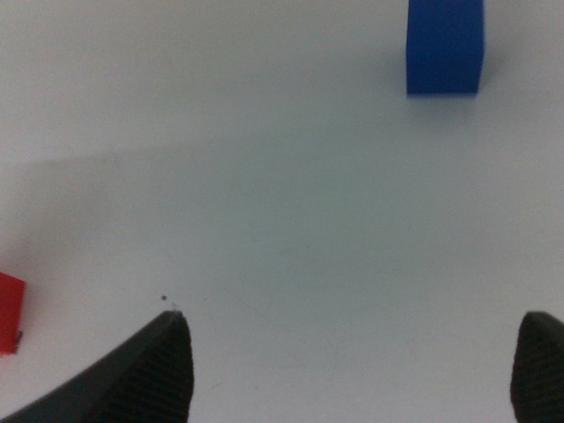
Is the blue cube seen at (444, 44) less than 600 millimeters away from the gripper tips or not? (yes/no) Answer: yes
